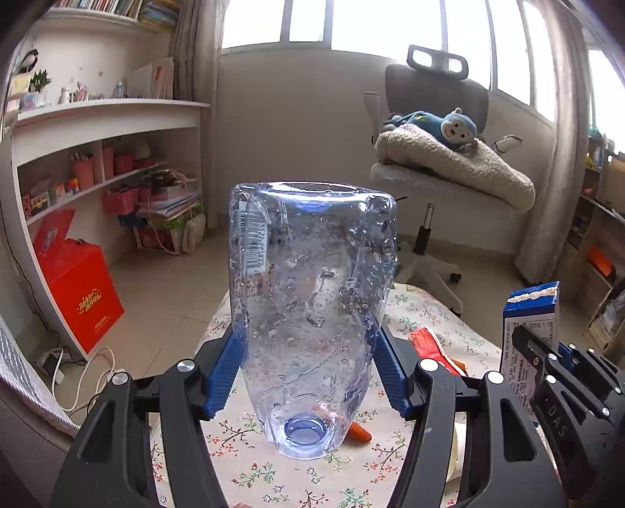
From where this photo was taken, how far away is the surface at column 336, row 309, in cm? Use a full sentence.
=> The surface at column 336, row 309 lies at roughly 9.2 centimeters from the camera.
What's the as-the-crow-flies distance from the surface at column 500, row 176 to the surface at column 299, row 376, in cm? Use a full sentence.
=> The distance of the surface at column 500, row 176 from the surface at column 299, row 376 is about 74.6 centimeters.
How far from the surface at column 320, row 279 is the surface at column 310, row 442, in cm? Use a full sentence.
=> The actual distance between the surface at column 310, row 442 and the surface at column 320, row 279 is close to 11.1 centimeters.
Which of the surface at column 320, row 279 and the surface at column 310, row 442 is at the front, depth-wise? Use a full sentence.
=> In the comparison between the surface at column 320, row 279 and the surface at column 310, row 442, the closer to the camera is the surface at column 320, row 279.
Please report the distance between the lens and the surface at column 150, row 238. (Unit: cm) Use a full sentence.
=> Looking through the camera, the surface at column 150, row 238 is about 109.3 centimeters away.
